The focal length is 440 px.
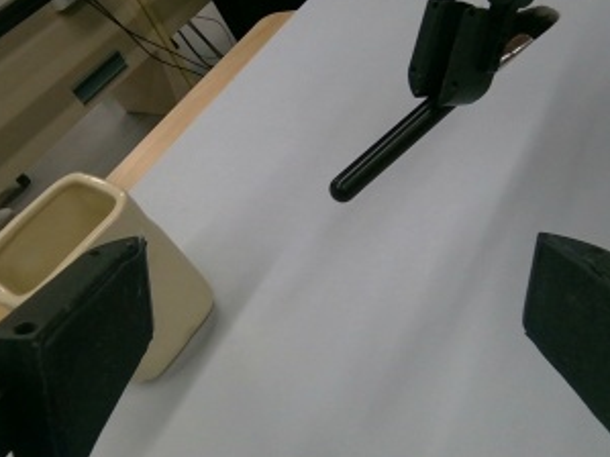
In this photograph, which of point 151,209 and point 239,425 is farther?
point 151,209

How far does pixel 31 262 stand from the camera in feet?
0.866

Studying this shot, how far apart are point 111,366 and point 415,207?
0.824 feet

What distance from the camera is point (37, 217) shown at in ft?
0.861

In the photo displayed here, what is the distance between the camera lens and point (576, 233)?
0.248 metres

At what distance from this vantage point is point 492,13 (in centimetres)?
17.4

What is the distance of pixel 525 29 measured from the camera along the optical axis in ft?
0.672

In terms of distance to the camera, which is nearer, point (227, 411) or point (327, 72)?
point (227, 411)

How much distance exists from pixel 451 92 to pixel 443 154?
0.143 meters

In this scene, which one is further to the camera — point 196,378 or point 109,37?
point 109,37

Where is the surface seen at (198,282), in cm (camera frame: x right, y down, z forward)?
(-6.9, 3.5, 28.6)

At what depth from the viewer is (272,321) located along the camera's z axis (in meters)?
0.283

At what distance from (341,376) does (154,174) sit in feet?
0.991

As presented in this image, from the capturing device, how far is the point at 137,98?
1.996m

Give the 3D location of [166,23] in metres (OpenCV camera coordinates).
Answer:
(-0.511, -0.755, 1.611)

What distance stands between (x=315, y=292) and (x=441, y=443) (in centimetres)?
11.4

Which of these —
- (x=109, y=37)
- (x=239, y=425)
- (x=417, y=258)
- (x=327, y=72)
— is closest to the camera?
(x=239, y=425)

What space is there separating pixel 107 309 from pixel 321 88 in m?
0.399

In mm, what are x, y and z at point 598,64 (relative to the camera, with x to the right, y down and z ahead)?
(213, -119, 326)

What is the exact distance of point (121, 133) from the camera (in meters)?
2.024

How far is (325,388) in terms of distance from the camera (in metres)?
0.241

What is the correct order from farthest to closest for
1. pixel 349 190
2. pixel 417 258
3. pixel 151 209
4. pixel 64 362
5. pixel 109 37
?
pixel 109 37 → pixel 151 209 → pixel 417 258 → pixel 349 190 → pixel 64 362
